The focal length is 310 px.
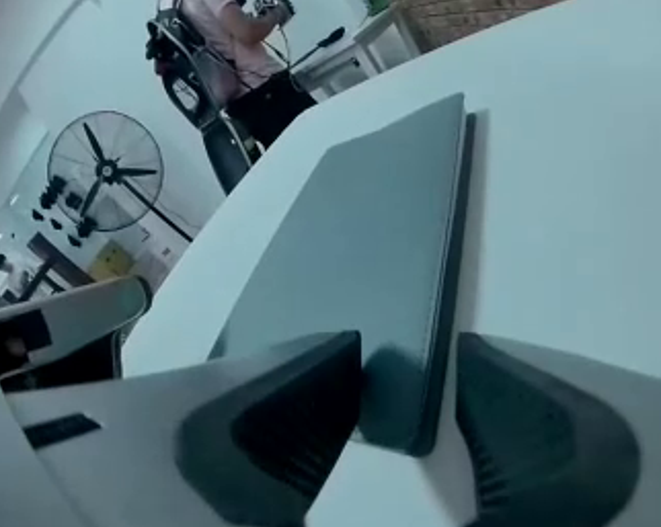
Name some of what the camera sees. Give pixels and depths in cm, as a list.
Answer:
- notebook (354, 232): 17.3 cm

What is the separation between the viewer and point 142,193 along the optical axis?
2.12m

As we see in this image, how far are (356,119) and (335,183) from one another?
0.17 meters

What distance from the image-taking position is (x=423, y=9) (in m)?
1.04

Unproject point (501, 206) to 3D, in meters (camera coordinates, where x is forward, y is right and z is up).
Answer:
(0.138, 0.086, 0.027)

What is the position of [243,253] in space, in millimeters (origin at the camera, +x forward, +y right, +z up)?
(313, -86, 9)

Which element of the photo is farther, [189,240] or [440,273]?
[189,240]

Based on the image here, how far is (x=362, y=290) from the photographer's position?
150mm

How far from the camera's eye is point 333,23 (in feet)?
5.48

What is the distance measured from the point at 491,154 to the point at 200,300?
0.956 feet

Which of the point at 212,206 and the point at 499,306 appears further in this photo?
the point at 212,206

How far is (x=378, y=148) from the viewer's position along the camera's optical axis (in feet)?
0.69

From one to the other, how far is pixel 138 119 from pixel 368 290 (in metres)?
2.64

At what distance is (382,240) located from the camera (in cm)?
15.5

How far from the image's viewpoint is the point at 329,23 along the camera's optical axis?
167.4cm

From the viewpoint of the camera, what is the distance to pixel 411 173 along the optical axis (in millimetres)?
168

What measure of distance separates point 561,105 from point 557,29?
5.71 inches

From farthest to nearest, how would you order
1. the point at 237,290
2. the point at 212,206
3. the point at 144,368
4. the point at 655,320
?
the point at 212,206
the point at 144,368
the point at 237,290
the point at 655,320
